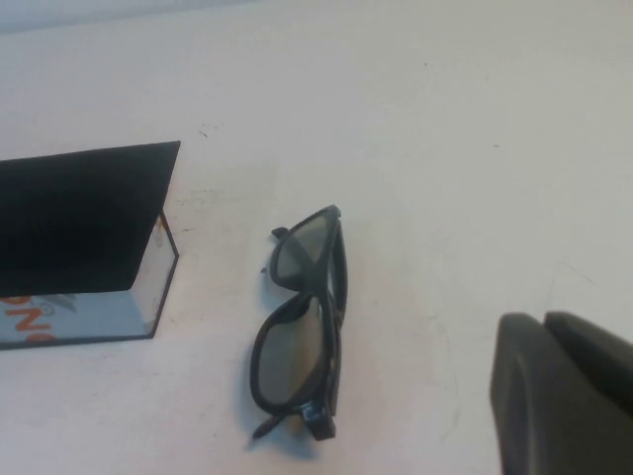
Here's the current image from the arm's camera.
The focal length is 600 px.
From this vantage point, how far off is the spot at <314, 152>, in centimetres?
The camera is 43.1 centimetres from the spot at <314, 152>.
Which of the case @ <84, 233> and the counter @ <475, 148> is at the front, depth-wise?
I'd say the case.
Which one is more in the foreground, the spot at <570, 116> or the spot at <124, 43>?
The spot at <570, 116>, by the look of it.
Tell me which of the spot at <179, 189> and the spot at <310, 390> sits nearer to the lens.
That would be the spot at <310, 390>.
I want to know how far the spot at <607, 348> is from the camera. Use centimetres.
Somewhere near 9.9 centimetres.
The spot at <547, 75> is less than 20 centimetres from camera, true?
No.
